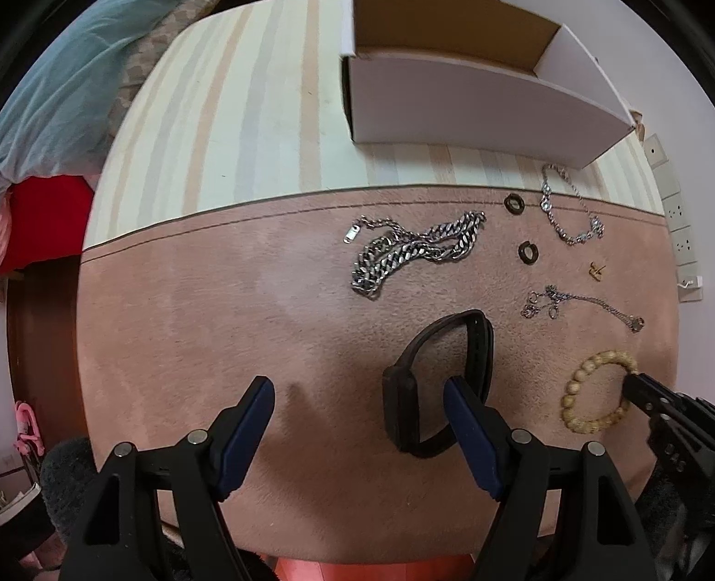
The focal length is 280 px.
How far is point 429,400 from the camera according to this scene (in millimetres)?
138

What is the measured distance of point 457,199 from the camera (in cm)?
15.1

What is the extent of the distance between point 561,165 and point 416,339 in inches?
6.75

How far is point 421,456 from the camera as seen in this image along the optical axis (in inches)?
4.72

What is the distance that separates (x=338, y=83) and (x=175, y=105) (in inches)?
5.77

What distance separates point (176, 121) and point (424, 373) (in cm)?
26.3

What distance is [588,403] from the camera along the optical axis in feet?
0.438

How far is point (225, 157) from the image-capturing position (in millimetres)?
159

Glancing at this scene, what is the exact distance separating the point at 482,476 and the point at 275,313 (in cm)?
12.3

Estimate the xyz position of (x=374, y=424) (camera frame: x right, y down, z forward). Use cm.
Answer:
(0.9, 7.1, 13.7)

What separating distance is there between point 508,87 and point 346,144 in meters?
0.101

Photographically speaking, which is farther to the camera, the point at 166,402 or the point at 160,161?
the point at 160,161

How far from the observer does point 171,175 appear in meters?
0.159

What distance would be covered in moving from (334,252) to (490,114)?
117 millimetres

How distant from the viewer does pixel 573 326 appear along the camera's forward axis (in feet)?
0.462

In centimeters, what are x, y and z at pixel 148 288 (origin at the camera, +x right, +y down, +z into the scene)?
(-13.8, -0.3, 14.9)

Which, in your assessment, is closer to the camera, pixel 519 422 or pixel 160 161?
pixel 519 422

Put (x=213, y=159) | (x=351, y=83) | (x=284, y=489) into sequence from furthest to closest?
(x=213, y=159)
(x=284, y=489)
(x=351, y=83)

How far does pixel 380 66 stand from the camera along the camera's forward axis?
9.3cm

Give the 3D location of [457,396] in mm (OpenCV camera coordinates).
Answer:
(37, 38, 94)

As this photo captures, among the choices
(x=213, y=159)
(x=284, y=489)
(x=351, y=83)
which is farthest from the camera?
(x=213, y=159)

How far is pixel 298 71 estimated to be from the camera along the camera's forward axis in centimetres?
16.8

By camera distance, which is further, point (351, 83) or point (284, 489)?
point (284, 489)
